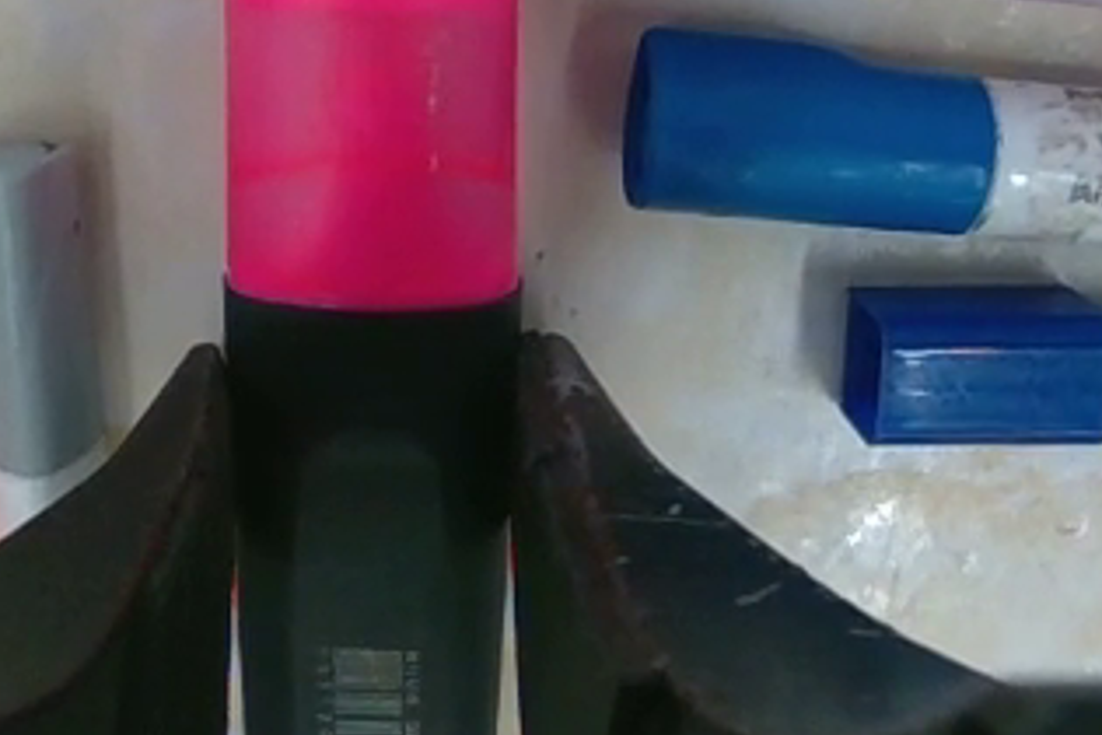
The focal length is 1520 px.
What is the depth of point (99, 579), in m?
0.09
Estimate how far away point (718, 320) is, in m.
0.15
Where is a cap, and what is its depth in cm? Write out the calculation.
Position in the image: (369, 5)
Endpoints: (229, 118), (516, 118)
Apparent size = 516 − 229 = 287 px
True size ≈ 2.5 cm
Distance from the camera = focal length × true size ÷ apparent size = 1520 × 2.5 ÷ 287 = 13.2 cm
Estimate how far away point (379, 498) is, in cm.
13.6
